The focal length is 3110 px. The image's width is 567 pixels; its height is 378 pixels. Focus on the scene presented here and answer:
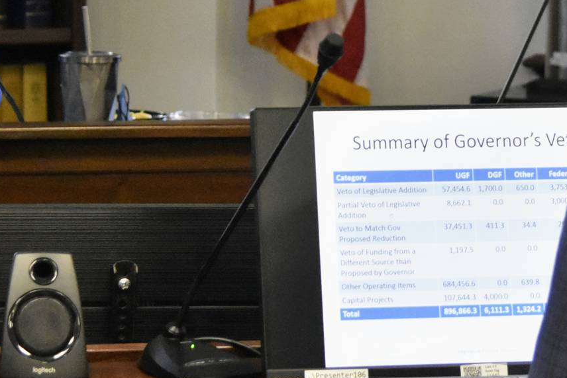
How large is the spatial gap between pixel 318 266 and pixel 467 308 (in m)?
0.17

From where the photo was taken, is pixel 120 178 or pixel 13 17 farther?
pixel 13 17

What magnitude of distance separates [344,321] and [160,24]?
4212 mm

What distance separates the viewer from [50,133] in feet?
14.6

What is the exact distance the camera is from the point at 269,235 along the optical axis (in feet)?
11.0

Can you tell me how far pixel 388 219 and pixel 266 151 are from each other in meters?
0.15

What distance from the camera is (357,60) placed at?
7.32 meters

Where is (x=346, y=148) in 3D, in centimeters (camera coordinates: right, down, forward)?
(7, -4, 340)

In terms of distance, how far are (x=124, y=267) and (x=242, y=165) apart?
1.15 meters

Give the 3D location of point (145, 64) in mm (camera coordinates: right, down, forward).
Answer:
(-333, -301, 7507)

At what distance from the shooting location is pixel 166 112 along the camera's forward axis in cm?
623

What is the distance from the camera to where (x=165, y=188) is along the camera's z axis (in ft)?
15.2

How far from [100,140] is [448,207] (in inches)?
49.0

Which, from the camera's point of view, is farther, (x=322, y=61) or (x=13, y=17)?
(x=13, y=17)

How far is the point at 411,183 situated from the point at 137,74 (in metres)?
4.14

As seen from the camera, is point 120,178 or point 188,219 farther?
point 120,178

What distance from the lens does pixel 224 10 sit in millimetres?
7541

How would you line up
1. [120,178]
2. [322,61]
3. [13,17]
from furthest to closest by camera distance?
[13,17], [120,178], [322,61]

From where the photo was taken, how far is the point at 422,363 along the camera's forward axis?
131 inches

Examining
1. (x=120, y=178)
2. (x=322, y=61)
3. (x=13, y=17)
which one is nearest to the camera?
(x=322, y=61)

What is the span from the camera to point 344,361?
3314mm

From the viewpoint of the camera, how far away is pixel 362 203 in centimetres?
338

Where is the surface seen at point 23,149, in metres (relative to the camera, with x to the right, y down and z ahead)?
(-0.38, -0.06, 4.49)
